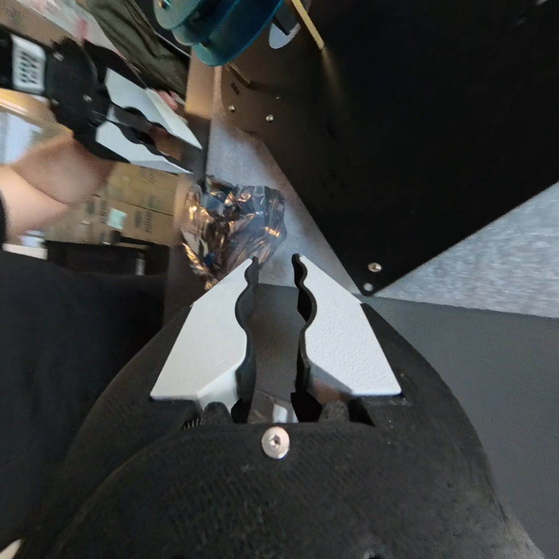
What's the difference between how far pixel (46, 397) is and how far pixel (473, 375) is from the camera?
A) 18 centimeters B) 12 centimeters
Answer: B
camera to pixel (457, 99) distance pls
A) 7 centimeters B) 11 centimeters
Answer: B
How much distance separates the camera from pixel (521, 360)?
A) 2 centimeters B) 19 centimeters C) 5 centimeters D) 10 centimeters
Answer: D
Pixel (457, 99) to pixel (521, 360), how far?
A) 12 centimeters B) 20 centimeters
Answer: A
